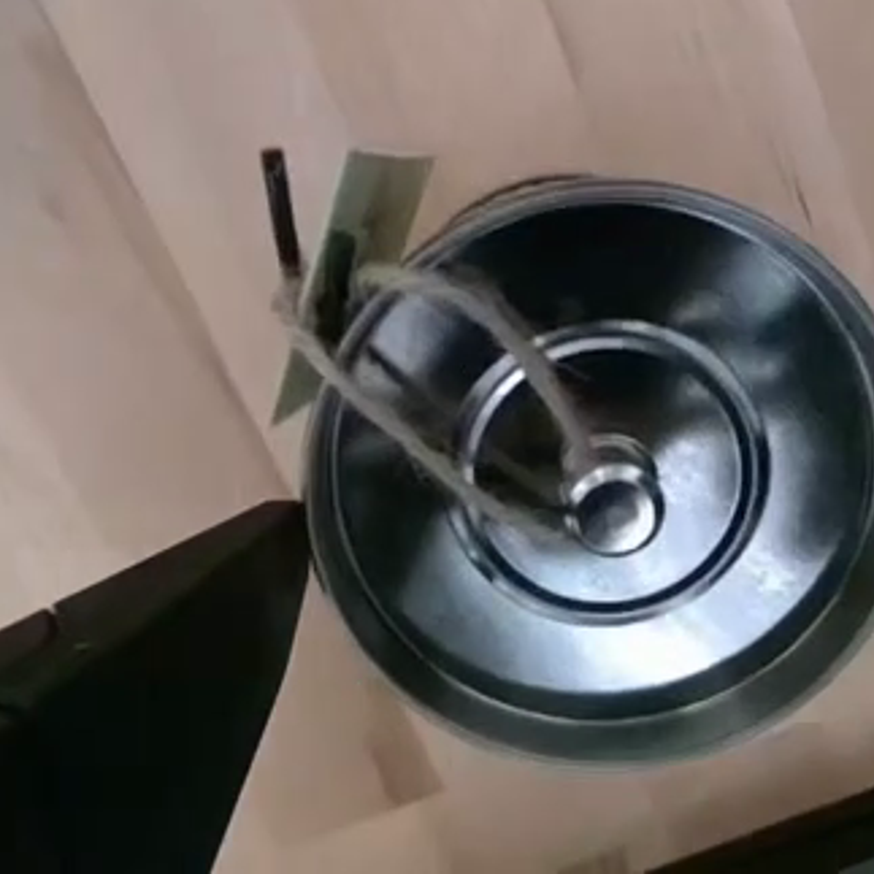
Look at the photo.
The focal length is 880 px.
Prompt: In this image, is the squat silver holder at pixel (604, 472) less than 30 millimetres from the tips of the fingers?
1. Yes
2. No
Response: 1

